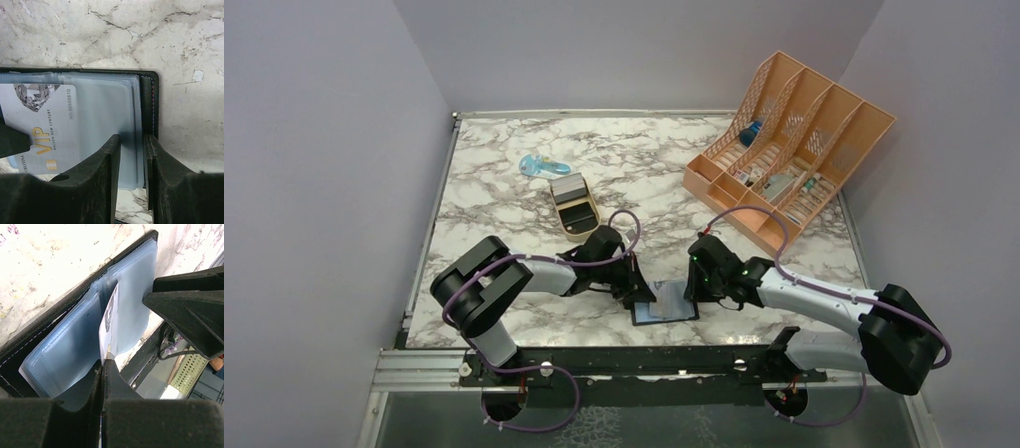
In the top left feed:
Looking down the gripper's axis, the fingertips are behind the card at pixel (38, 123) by 0.013m.
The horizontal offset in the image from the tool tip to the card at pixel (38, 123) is 0.073m to the left.
